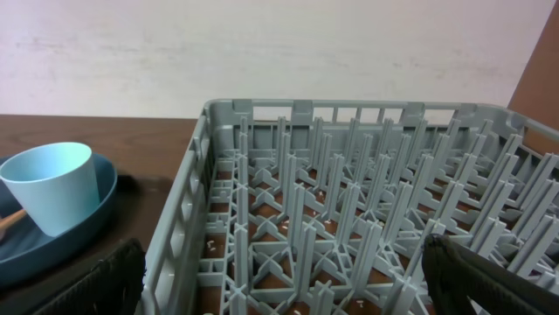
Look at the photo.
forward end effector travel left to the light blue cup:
6.3in
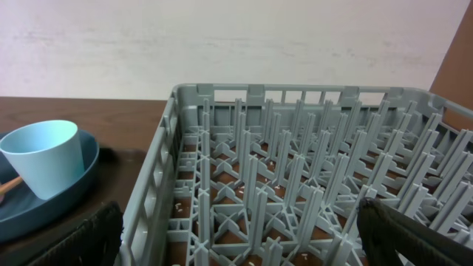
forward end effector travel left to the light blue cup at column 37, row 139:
7.8in
